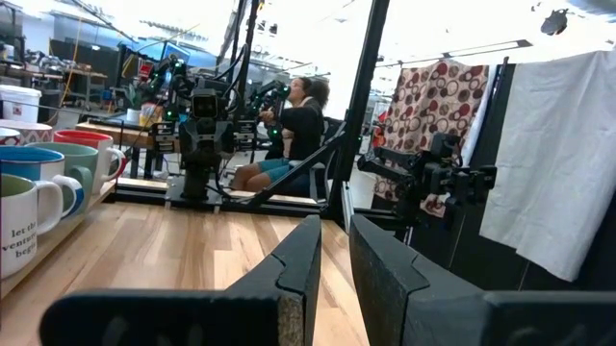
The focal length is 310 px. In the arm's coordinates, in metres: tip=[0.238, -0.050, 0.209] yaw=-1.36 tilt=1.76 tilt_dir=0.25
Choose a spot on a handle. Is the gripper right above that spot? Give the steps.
Handle: pixel (43, 185)
Spot straight below the gripper: below the picture
Error right in the picture ~ -0.312 m
Error up in the picture ~ 0.247 m
Picture right, in the arm's axes = (cos(yaw), sin(yaw)) = (cos(-1.36), sin(-1.36)) = (0.209, -0.978)
Picture up, in the arm's axes = (-sin(yaw), cos(yaw)) = (0.978, 0.209)
Move = error right * picture right + error up * picture up = -0.312 * (0.209, -0.978) + 0.247 * (0.978, 0.209) = (0.176, 0.357) m
Goal = tip + move = (0.238, -0.050) + (0.176, 0.357) = (0.414, 0.307) m
Distance to move = sqrt(0.176**2 + 0.357**2) = 0.398 m
Lined up (within 0.02 m)? 0.398 >= 0.02, so no
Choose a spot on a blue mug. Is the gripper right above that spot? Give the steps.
Blue mug: pixel (35, 163)
Spot straight below the gripper: below the picture
Error right in the picture ~ -0.329 m
Error up in the picture ~ 0.254 m
Picture right, in the arm's axes = (cos(yaw), sin(yaw)) = (cos(-1.36), sin(-1.36)) = (0.209, -0.978)
Picture up, in the arm's axes = (-sin(yaw), cos(yaw)) = (0.978, 0.209)
Move = error right * picture right + error up * picture up = -0.329 * (0.209, -0.978) + 0.254 * (0.978, 0.209) = (0.180, 0.375) m
Goal = tip + move = (0.238, -0.050) + (0.180, 0.375) = (0.418, 0.325) m
Distance to move = sqrt(0.180**2 + 0.375**2) = 0.416 m
Lined up (within 0.02 m)? 0.416 >= 0.02, so no
